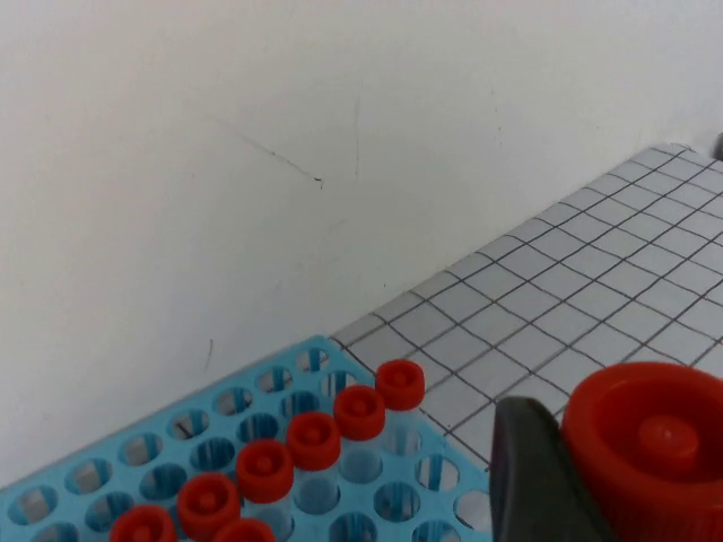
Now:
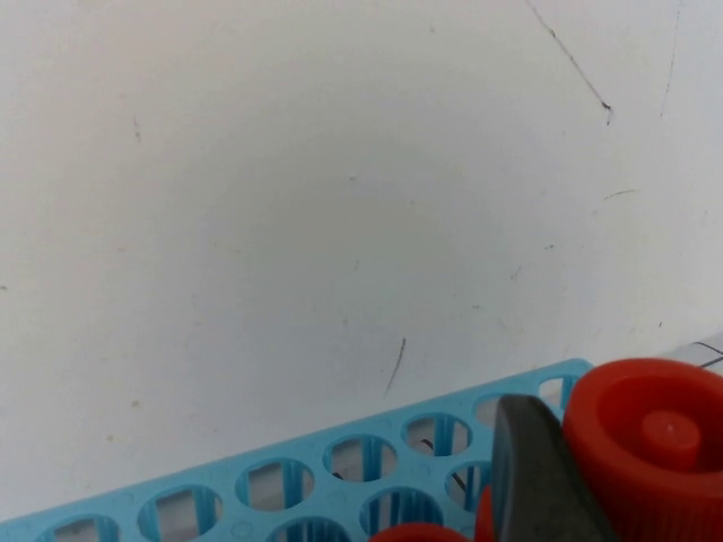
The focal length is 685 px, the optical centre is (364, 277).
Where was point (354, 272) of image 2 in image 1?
[168, 313]
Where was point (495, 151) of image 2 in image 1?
[248, 223]
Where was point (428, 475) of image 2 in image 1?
[226, 432]
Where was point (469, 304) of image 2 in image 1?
[249, 309]
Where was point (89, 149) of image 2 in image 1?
out of view
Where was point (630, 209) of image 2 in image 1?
[347, 229]
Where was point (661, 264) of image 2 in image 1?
[376, 253]
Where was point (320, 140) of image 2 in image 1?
[131, 249]
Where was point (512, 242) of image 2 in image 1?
[271, 268]
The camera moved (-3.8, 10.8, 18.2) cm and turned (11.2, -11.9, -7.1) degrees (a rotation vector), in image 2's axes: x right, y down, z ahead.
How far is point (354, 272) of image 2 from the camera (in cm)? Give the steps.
Match in image 1: (168, 313)
Lens distortion: small
Corrected for the turn = (168, 313) rotated by (-11.2, 11.9, 7.1) degrees = (301, 431)
Shift in y = 431 - 272 = 159 px
Pixels from centre = 431 - 277 = 154 px
Depth = (focal length · move down - pixels from centre · move ahead) / shift = (685 · 10.8 - 154 · 18.2) / 159 = (7398 - 2802.8) / 159 = 4595.2 / 159 = 28.9 cm
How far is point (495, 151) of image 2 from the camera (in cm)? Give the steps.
Match in image 1: (248, 223)
Lens distortion: small
Corrected for the turn = (248, 223) rotated by (-11.2, 11.9, 7.1) degrees = (391, 352)
Shift in y = 352 - 151 = 201 px
Pixels from centre = 352 - 277 = 75 px
Depth = (focal length · move down - pixels from centre · move ahead) / shift = (685 · 10.8 - 75 · 18.2) / 201 = (7398 - 1365) / 201 = 6033 / 201 = 30.0 cm
